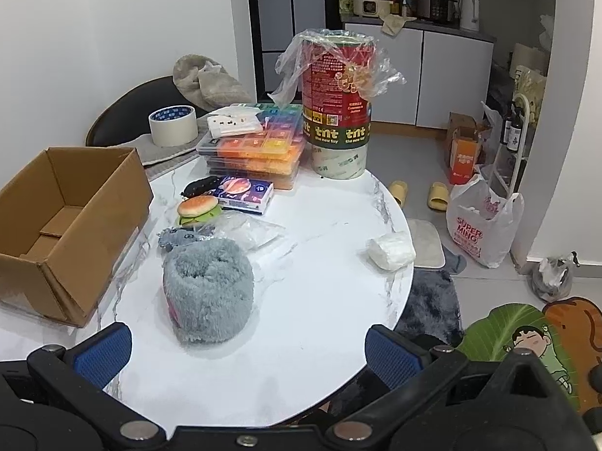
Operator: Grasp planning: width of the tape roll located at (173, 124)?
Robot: 3.2 inches
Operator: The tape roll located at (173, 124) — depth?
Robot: 23.4 inches
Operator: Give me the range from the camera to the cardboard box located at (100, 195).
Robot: 13.7 inches
